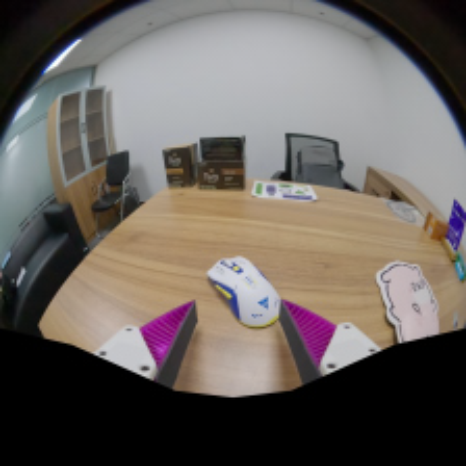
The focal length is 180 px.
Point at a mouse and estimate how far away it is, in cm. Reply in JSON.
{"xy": [252, 300], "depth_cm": 20.8}
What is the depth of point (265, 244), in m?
0.34
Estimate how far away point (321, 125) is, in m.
1.31
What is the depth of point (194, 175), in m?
0.61
